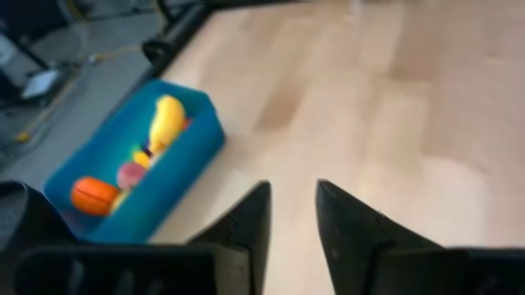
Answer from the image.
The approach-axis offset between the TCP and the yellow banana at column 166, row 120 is 205 millimeters.
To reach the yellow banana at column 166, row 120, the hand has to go left.
